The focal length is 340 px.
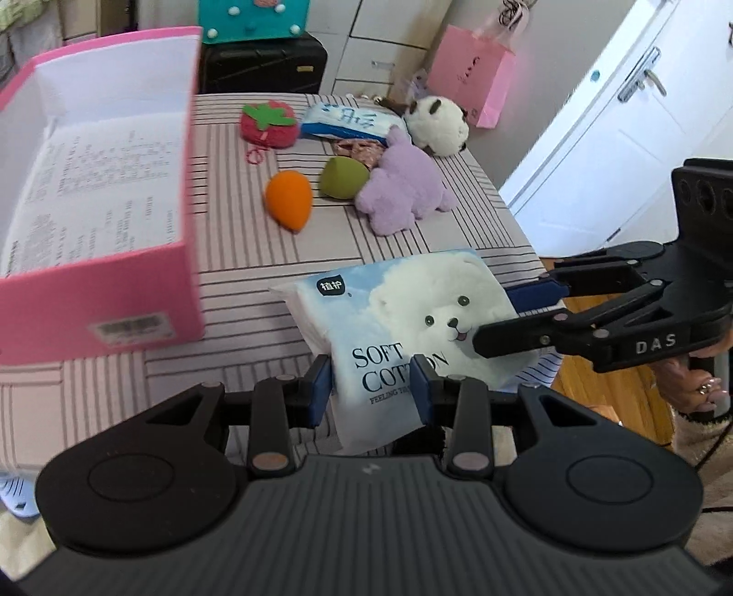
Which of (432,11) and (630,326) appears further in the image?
(432,11)

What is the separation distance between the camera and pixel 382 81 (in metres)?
1.15

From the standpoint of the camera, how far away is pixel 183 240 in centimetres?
12.1

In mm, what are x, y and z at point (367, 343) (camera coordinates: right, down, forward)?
(-1, 27, 156)

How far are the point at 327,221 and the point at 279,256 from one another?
0.186ft

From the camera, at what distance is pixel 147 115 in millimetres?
260

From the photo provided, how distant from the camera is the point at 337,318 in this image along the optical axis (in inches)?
6.22

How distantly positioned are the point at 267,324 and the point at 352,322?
9.0 cm

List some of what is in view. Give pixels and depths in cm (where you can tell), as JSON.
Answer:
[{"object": "pink box", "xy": [96, 257]}, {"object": "striped bed", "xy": [257, 294], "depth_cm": 23.4}, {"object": "cotton pack", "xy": [403, 321], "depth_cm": 17.4}, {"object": "orange sponge", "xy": [290, 206], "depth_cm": 25.3}]

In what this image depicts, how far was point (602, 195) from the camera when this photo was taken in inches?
41.18

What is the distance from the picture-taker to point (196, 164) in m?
0.28

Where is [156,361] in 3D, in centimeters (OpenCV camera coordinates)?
(-13.6, 5.1, 18.5)

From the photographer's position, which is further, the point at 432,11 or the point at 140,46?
the point at 432,11

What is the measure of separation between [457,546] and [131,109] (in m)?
0.41

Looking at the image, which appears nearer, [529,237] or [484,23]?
[484,23]

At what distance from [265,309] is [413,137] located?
275 mm

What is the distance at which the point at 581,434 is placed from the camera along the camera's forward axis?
5.9 cm

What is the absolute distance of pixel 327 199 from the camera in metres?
0.30
